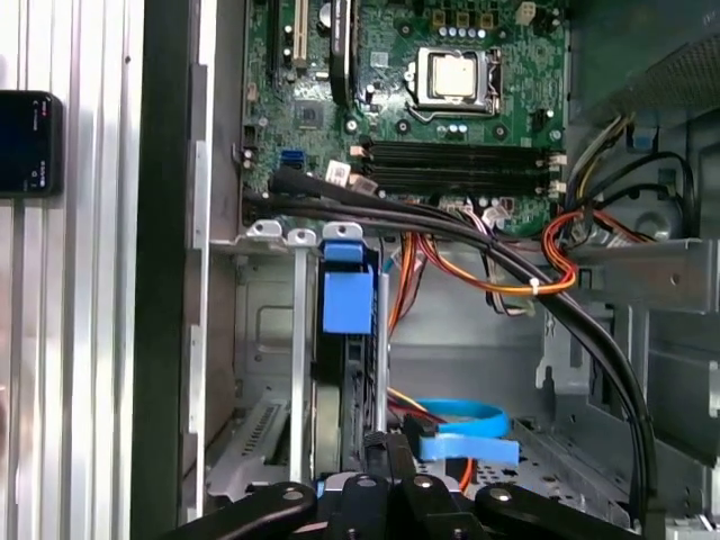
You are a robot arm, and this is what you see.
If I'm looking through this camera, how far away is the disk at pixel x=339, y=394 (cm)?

19.9 centimeters.

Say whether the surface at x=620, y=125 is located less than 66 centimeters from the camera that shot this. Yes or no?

Yes.

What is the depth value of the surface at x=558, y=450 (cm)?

31.3 centimeters.

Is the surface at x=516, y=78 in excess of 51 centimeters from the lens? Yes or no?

No.

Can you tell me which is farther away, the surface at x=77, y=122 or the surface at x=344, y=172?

The surface at x=77, y=122.

